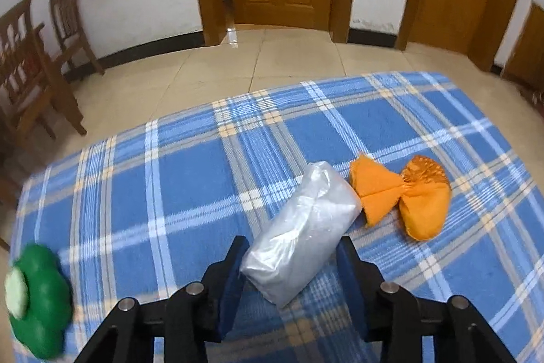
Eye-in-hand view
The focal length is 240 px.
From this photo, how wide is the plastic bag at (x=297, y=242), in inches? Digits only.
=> 1.2
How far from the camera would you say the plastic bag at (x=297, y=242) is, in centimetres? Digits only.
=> 9.9
